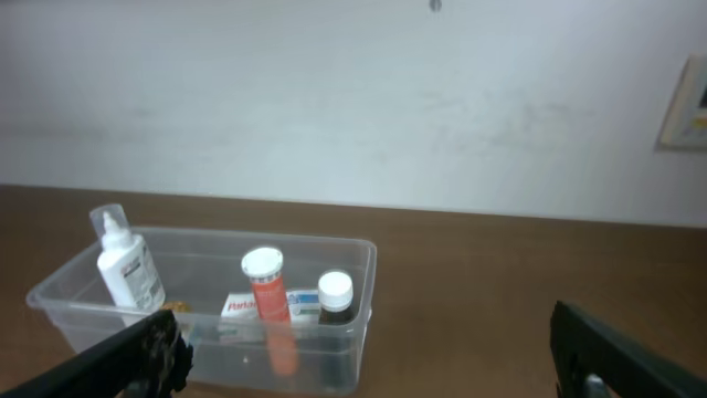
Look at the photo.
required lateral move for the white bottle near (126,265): Left
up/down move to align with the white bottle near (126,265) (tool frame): 15.7 cm down
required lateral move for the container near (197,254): Left
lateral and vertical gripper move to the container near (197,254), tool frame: 18.9 cm left, 17.3 cm down
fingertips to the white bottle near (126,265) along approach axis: 24.7 cm
